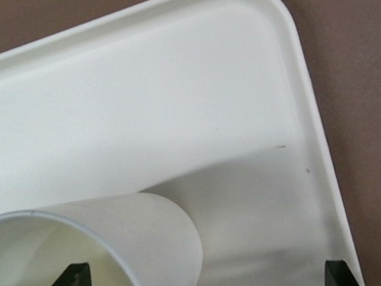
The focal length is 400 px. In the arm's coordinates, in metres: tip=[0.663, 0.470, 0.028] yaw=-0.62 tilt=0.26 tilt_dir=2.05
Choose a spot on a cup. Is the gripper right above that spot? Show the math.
Cup: at (124, 250)
Spot straight below the gripper: (207, 268)
Offset right in the picture ≈ -0.013 m
Offset up in the picture ≈ 0.022 m
Picture right, in the arm's axes = (cos(yaw), sin(yaw)) = (cos(-0.62), sin(-0.62)) = (0.814, -0.581)
Picture up, in the arm's axes = (-sin(yaw), cos(yaw)) = (0.581, 0.814)
Move = offset right × picture right + offset up × picture up = -0.013 × (0.814, -0.581) + 0.022 × (0.581, 0.814) = (0.002, 0.025) m
Goal = tip + move = (0.663, 0.470) + (0.002, 0.025) = (0.665, 0.495) m
Distance to move = √(0.002² + 0.025²) = 0.025 m
Lined up (within 0.02 m)? 0.025 ≥ 0.02, so no
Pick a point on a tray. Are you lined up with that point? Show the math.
Tray: at (161, 91)
Spot straight below the gripper: (207, 268)
Offset right in the picture ≈ -0.030 m
Offset up in the picture ≈ 0.076 m
Picture right, in the arm's axes = (cos(yaw), sin(yaw)) = (cos(-0.62), sin(-0.62)) = (0.814, -0.581)
Picture up, in the arm's axes = (-sin(yaw), cos(yaw)) = (0.581, 0.814)
Move = offset right × picture right + offset up × picture up = -0.030 × (0.814, -0.581) + 0.076 × (0.581, 0.814) = (0.020, 0.079) m
Goal = tip + move = (0.663, 0.470) + (0.020, 0.079) = (0.683, 0.549) m
Distance to move = √(0.020² + 0.079²) = 0.081 m
Lined up (within 0.02 m)? 0.081 ≥ 0.02, so no
